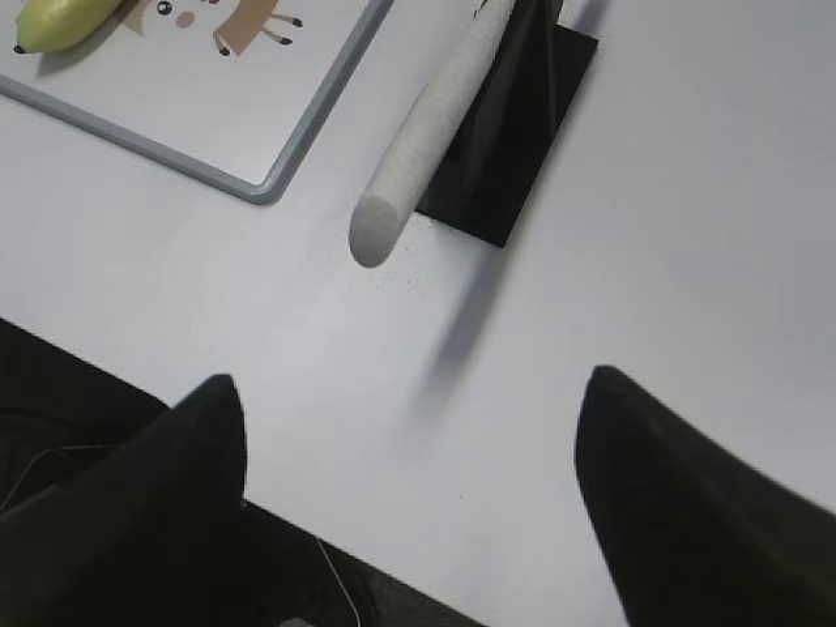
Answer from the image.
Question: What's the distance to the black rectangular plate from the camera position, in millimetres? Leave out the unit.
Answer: 377

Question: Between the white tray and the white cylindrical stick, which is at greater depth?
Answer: white tray

